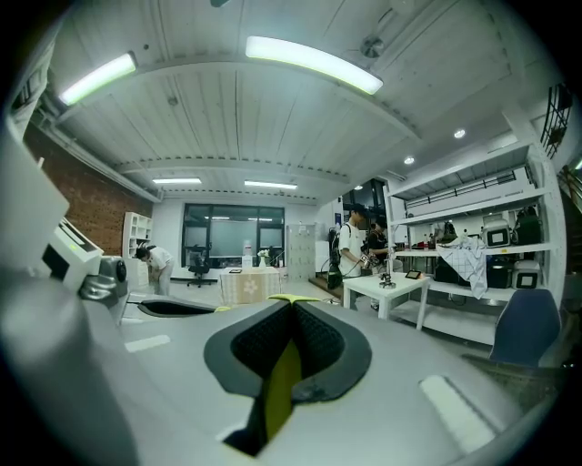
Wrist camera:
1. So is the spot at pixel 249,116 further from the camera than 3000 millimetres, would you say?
no
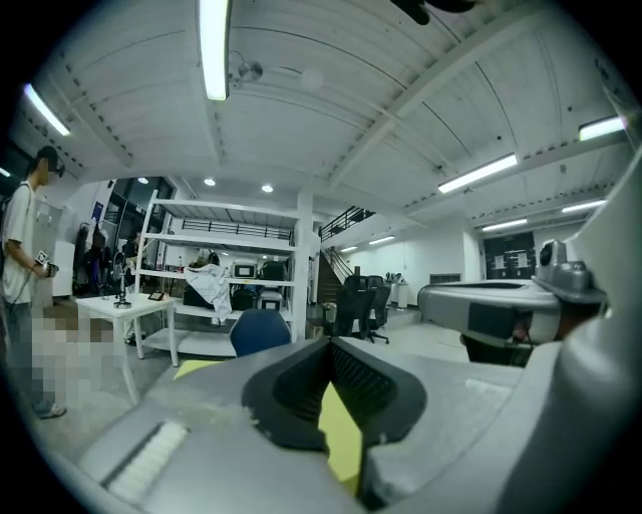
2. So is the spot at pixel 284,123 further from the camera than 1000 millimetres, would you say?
yes
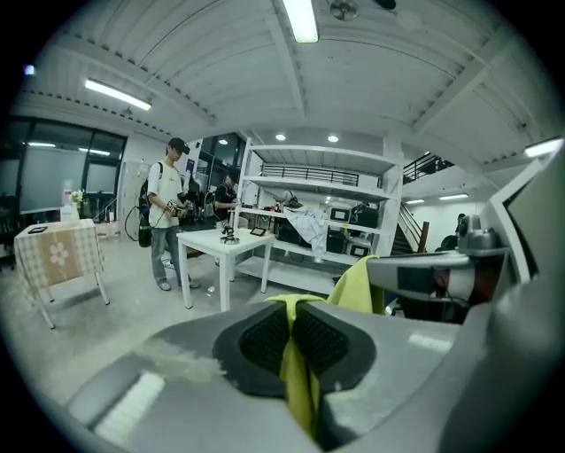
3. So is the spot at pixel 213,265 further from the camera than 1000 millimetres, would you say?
yes
